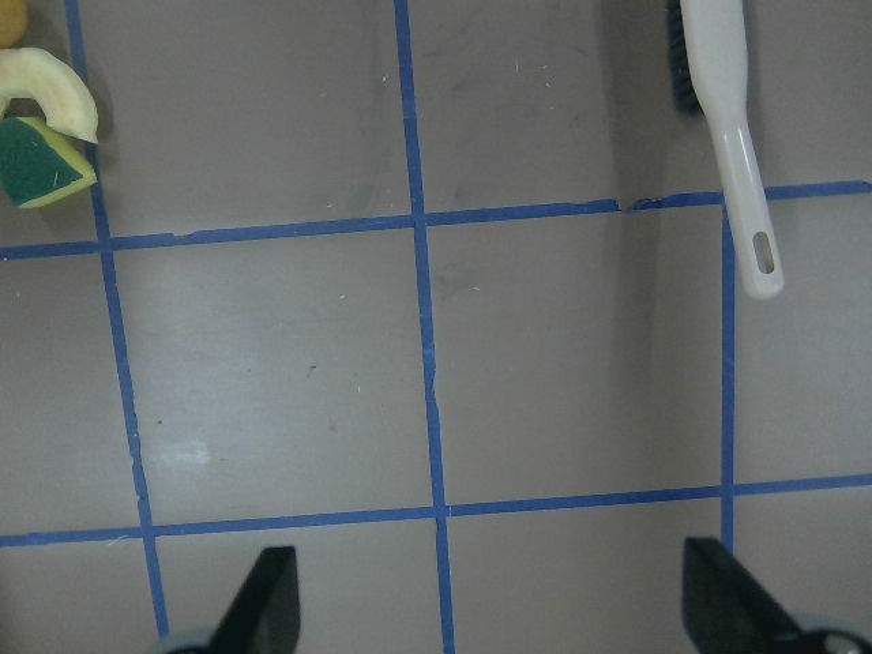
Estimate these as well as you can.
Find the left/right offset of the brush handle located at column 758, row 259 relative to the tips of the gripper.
19 cm right

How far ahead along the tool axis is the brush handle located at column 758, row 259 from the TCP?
26 cm

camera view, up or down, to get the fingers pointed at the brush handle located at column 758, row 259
Up

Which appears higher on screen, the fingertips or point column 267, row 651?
The fingertips

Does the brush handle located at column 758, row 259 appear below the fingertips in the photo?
No

